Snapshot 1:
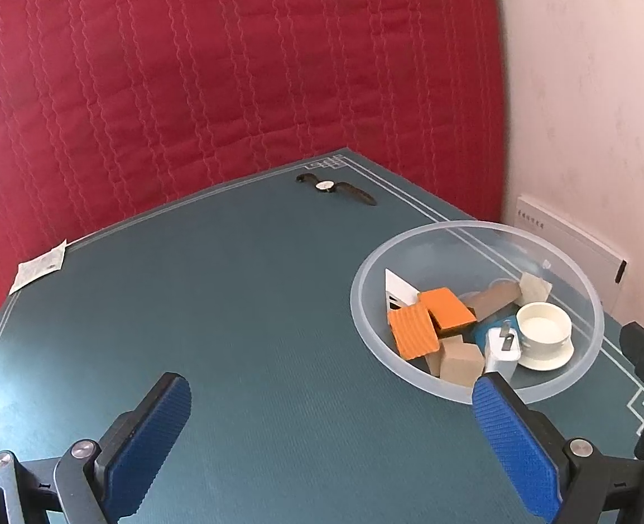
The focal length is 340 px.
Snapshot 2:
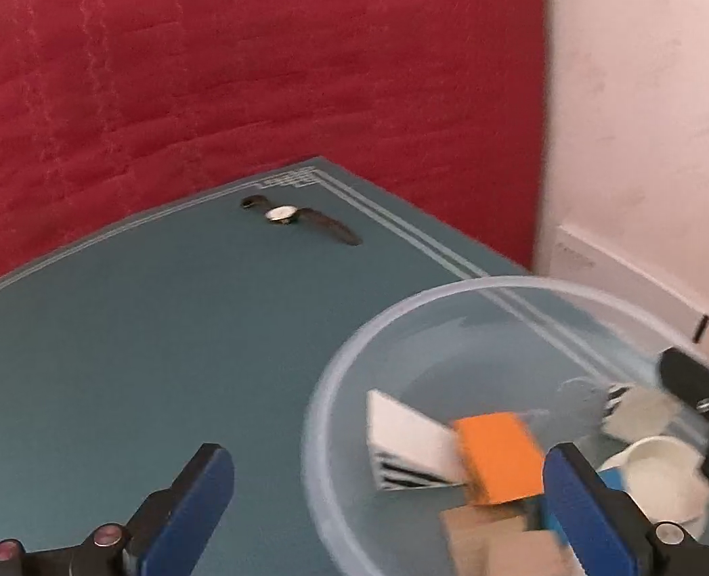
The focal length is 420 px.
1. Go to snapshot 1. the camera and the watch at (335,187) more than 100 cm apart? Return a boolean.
False
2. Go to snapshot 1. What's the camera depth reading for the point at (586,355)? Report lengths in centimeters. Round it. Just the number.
19
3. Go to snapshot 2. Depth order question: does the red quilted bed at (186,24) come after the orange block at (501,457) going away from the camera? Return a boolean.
True
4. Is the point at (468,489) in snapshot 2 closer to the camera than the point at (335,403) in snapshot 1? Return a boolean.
True
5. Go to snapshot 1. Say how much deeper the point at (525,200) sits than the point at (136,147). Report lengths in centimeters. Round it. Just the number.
28
